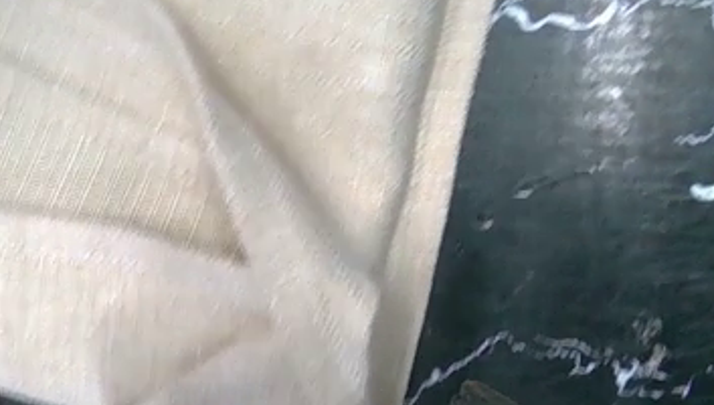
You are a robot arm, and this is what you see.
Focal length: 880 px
Prompt: How far away from the viewer does the point at column 150, row 163 sit (inches)? Roughly is fine. Digits only.
Response: 8

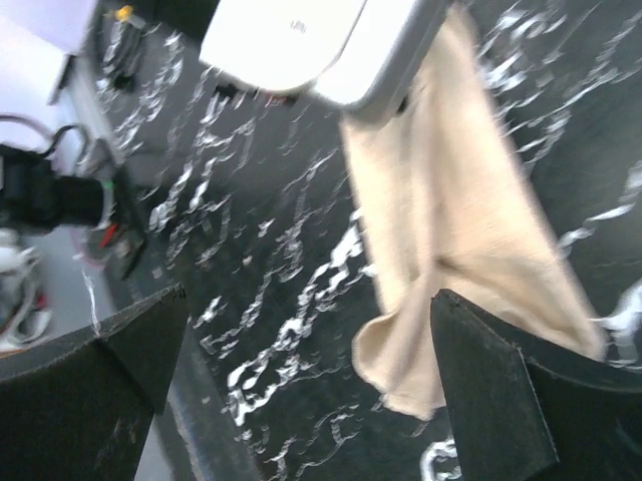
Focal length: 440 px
Prompt: How far away from the viewer does the point at column 361, row 452 sit (inches)? Roughly is fine. Digits only.
Response: 11

